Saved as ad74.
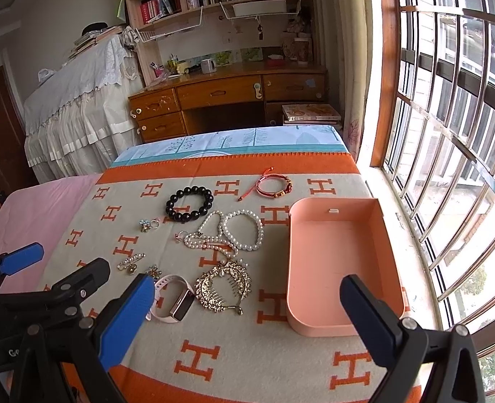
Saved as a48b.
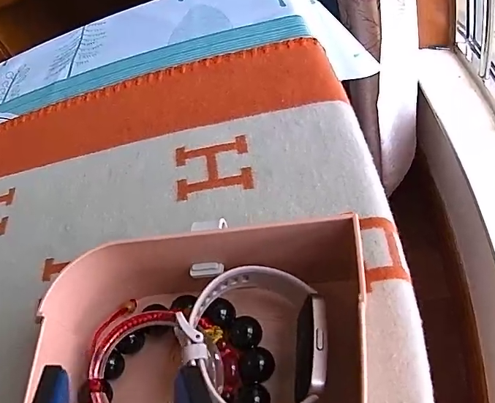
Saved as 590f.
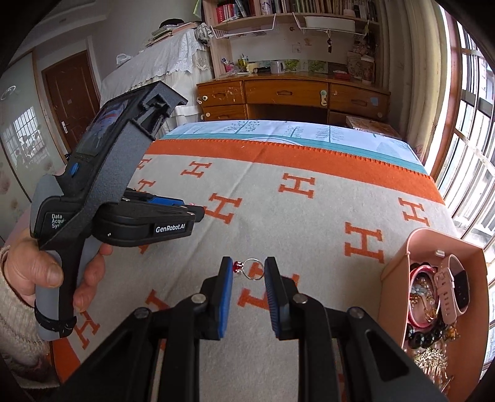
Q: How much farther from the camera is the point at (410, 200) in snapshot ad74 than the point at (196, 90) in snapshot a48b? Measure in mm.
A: 417
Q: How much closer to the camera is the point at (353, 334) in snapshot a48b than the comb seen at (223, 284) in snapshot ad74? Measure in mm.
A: 106
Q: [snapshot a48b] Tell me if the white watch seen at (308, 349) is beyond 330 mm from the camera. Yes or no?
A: no
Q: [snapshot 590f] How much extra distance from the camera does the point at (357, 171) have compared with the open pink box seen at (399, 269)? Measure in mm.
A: 146
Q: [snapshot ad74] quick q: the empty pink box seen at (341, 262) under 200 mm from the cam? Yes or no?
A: no
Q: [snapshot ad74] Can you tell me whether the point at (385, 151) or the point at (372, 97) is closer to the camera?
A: point at (372, 97)
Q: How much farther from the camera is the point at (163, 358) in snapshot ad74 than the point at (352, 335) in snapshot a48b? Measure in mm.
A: 35
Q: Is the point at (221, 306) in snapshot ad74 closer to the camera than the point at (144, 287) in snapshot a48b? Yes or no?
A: no
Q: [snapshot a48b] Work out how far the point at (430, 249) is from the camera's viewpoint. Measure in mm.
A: 910
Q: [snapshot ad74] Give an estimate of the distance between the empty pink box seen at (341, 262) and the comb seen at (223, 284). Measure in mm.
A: 157
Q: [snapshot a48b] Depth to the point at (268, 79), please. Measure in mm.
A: 308
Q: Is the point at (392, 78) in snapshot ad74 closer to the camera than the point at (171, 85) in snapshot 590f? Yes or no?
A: yes
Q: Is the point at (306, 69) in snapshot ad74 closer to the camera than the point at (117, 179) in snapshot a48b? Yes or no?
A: no
